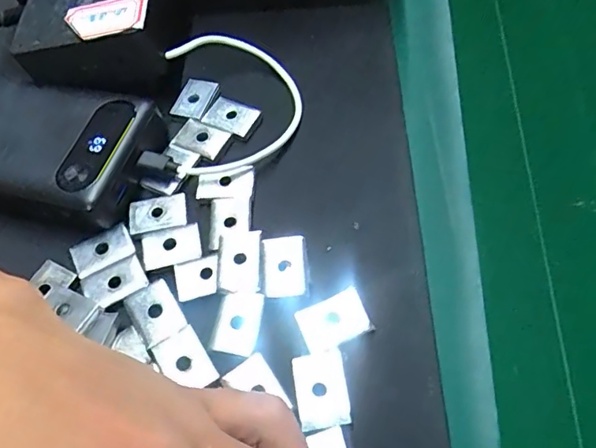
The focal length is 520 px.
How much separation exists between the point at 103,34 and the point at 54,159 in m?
0.071

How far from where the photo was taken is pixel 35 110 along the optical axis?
0.912 ft

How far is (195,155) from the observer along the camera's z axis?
0.278 meters

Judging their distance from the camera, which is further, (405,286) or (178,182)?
(178,182)

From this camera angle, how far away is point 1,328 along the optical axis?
173mm

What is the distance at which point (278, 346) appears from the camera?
0.702ft

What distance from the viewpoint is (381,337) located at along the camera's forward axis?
21.8 cm

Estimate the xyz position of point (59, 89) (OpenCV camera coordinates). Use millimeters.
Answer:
(-131, -74, 286)

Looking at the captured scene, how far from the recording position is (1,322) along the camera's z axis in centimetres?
17.5

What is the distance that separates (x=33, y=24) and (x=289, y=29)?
0.502 feet

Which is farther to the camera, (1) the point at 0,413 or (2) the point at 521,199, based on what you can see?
(2) the point at 521,199

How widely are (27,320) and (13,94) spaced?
16.3 cm

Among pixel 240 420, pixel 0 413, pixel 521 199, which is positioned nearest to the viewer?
pixel 0 413

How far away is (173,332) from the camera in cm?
22.3

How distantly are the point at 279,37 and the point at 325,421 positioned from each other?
0.821 feet

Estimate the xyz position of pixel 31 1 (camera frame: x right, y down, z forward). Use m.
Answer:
(-0.153, -0.127, 0.298)

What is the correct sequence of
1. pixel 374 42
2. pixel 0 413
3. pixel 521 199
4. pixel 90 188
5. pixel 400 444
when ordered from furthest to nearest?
1. pixel 521 199
2. pixel 374 42
3. pixel 90 188
4. pixel 400 444
5. pixel 0 413

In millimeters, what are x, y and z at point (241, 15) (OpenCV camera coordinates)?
(-38, -142, 354)

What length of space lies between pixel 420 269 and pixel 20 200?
0.644 feet

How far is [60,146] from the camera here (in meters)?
0.259

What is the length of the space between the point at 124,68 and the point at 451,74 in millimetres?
182

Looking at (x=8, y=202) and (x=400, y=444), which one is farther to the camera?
(x=8, y=202)

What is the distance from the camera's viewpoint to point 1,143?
10.53 inches
